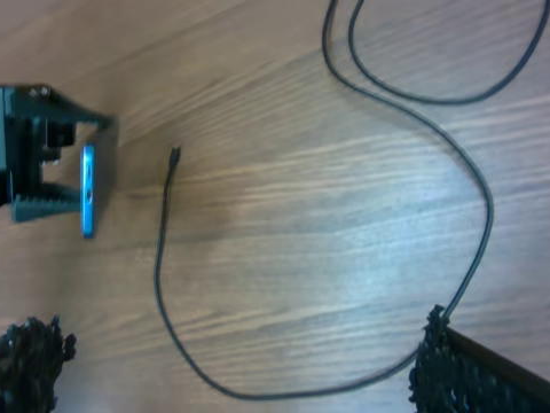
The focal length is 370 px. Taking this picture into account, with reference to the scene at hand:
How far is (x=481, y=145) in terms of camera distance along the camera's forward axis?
0.346m

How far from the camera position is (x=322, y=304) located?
378 millimetres

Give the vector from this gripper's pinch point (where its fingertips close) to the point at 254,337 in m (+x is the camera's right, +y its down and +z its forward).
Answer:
(-0.014, 0.106, 0.304)

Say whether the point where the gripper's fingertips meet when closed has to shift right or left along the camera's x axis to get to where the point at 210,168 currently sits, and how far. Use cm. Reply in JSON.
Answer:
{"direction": "left", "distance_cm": 7.1}

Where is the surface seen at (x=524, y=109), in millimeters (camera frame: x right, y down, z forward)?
(213, -83, 338)

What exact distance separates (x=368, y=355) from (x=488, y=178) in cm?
19.1

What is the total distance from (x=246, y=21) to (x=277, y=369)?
16.17 inches

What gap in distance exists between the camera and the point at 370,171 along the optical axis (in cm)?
37.9

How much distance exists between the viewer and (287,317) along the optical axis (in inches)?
15.29

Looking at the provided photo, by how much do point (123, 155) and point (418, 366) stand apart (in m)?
0.497

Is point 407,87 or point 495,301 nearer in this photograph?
point 495,301

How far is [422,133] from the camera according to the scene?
366mm

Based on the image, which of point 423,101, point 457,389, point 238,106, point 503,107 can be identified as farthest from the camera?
point 238,106

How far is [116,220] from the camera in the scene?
19.61 inches

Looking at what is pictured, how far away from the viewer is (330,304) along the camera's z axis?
37.5 centimetres

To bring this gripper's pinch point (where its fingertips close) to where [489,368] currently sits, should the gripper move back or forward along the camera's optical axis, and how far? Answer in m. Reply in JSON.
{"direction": "back", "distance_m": 0.021}

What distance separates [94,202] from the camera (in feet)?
0.890

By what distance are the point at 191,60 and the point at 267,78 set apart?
0.400 feet

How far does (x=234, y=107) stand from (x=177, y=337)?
0.286 metres

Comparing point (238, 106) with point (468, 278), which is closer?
point (468, 278)

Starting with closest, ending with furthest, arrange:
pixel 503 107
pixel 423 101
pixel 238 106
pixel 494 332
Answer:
pixel 494 332, pixel 503 107, pixel 423 101, pixel 238 106

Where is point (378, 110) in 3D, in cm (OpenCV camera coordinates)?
(10.3, -9.6, 38.4)

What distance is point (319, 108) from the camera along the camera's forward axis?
409mm

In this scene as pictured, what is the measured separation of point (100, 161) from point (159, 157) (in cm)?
19.6

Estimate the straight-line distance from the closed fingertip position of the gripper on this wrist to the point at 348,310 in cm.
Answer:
29.2

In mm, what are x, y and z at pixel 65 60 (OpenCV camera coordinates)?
(-355, -248, 596)
